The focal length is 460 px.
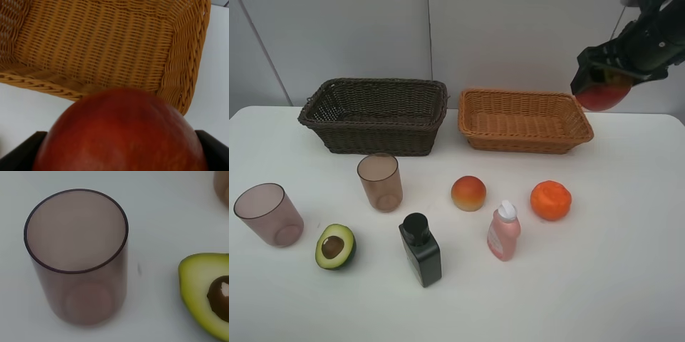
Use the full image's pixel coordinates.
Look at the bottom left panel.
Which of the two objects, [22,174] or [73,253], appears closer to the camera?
[73,253]

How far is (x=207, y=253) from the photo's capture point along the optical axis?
387 mm

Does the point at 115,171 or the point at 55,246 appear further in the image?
the point at 115,171

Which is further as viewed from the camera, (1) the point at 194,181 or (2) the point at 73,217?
(1) the point at 194,181

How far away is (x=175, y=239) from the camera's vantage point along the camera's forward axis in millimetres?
430

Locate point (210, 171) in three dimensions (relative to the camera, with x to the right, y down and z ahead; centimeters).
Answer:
(9.8, -8.7, 47.3)

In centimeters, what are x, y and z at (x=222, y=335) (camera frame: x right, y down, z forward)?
(7.9, 5.8, 34.9)

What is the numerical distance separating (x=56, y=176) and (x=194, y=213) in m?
0.146

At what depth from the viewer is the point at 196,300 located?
364mm

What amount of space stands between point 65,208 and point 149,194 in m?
0.136

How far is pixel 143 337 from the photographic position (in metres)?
0.381

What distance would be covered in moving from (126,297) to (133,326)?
27 millimetres

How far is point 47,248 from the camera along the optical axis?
355mm

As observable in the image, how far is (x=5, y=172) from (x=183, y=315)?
23.7 cm

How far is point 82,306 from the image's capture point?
347 millimetres

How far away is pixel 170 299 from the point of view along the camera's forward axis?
15.68 inches

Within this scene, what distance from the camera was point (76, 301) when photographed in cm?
34.1
